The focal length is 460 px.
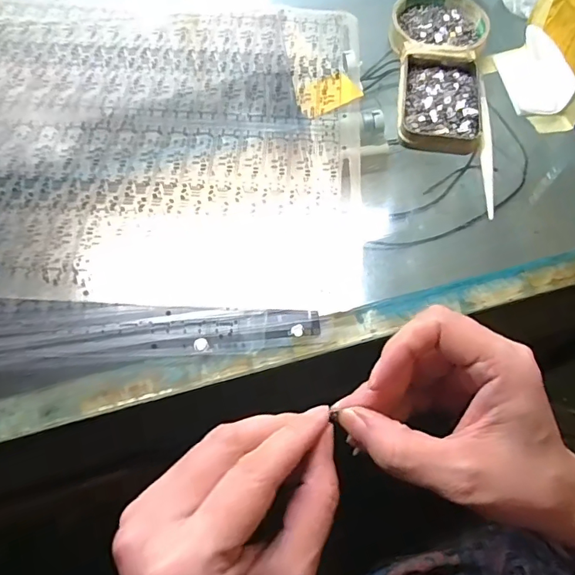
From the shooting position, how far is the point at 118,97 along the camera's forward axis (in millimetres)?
356

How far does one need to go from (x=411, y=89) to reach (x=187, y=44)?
191 millimetres

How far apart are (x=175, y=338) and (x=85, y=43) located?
0.273 m

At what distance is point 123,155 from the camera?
333mm

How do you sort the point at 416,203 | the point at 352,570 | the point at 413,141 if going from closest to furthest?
the point at 413,141 < the point at 352,570 < the point at 416,203

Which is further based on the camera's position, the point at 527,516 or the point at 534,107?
the point at 534,107

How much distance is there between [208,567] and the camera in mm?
161

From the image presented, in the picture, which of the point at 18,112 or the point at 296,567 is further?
the point at 18,112

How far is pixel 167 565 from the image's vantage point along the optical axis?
163 mm

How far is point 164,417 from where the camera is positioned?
1.912 feet

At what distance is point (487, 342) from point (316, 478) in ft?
0.305

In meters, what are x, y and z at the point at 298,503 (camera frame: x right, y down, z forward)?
(0.005, 0.088, 0.196)

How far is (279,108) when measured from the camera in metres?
0.347

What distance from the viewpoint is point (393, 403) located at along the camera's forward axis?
0.214m

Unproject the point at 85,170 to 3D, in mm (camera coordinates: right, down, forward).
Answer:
(-138, -82, 326)

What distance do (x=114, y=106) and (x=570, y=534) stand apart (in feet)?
1.267

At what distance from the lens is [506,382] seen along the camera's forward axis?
0.617 feet

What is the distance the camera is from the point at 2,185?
0.322 meters

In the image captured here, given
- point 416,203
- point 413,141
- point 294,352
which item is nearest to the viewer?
point 294,352

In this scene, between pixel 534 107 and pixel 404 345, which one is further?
pixel 534 107

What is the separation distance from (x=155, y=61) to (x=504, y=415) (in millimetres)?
360

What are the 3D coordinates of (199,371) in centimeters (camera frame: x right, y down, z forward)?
(-4.9, 4.7, 27.6)

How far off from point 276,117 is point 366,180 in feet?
0.628
